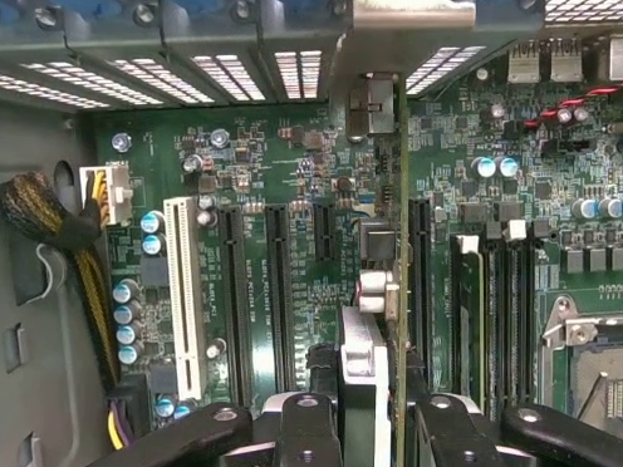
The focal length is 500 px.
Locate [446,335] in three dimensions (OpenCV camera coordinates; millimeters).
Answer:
(61, 46, 224)

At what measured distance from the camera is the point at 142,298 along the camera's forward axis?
221 millimetres

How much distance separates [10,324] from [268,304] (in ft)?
0.320

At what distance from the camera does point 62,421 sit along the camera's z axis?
19.3 centimetres

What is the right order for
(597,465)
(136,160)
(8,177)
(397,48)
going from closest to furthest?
(597,465) → (397,48) → (8,177) → (136,160)

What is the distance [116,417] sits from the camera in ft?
0.661

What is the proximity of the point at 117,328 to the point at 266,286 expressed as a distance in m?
0.067

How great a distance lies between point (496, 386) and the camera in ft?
0.739

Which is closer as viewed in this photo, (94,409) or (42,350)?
(42,350)

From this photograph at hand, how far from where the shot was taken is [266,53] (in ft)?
0.383

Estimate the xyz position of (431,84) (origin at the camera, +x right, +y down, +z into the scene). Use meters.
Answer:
(0.044, -0.055, 0.177)

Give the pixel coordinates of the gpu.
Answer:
[382, 284]

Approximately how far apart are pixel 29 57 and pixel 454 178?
0.164 meters

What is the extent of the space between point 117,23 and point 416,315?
16.6 cm

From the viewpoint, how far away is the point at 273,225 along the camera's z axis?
0.704ft

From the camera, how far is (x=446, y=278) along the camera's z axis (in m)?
0.221

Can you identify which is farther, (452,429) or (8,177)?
(8,177)

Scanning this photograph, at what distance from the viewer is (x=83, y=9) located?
0.315ft
